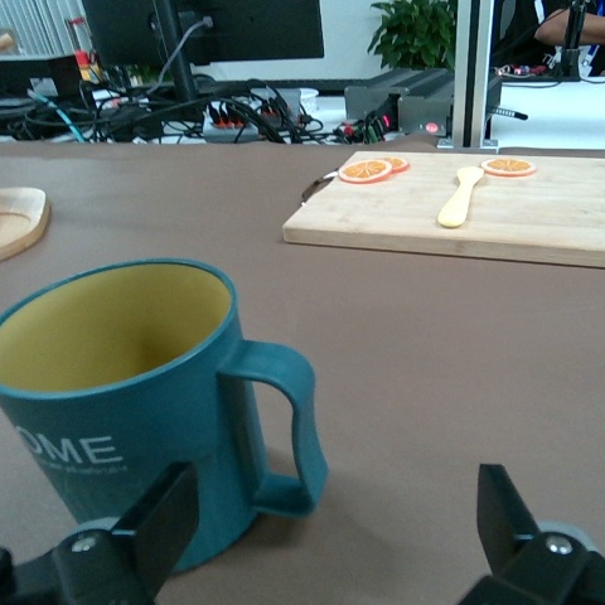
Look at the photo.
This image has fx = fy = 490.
What is the two-direction offset between the gripper axis and the cup at column 135, row 387?
1: left 5 centimetres and down 4 centimetres
2: right 5 centimetres and down 4 centimetres
3: right 5 centimetres and up 4 centimetres
4: left 5 centimetres and up 4 centimetres

4

